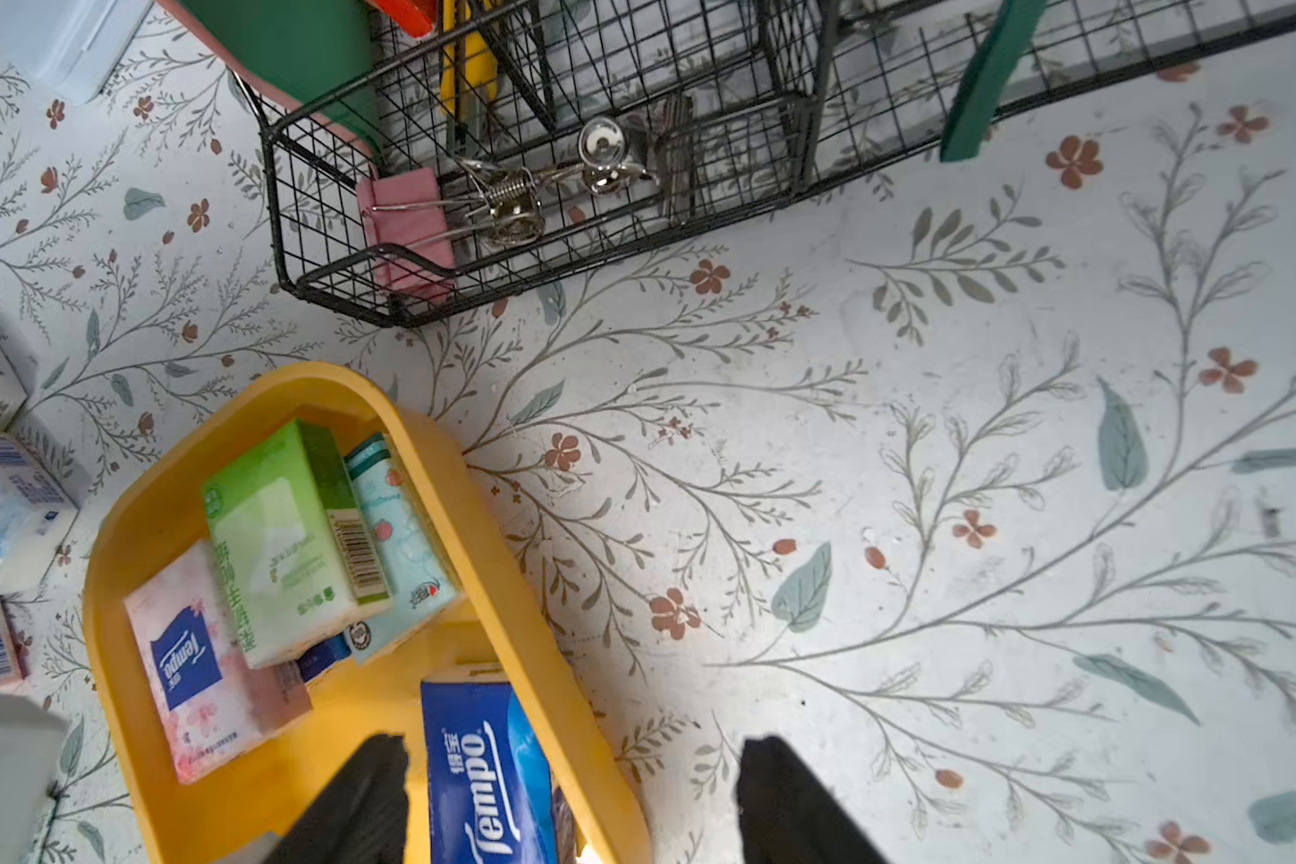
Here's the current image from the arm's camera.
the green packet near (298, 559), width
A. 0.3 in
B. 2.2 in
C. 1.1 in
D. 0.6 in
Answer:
B.
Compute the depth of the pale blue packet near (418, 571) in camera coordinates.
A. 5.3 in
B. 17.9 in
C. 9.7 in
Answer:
C.
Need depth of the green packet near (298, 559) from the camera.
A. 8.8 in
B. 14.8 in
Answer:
A.
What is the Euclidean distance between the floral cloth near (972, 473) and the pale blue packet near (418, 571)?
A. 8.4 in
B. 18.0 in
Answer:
A.
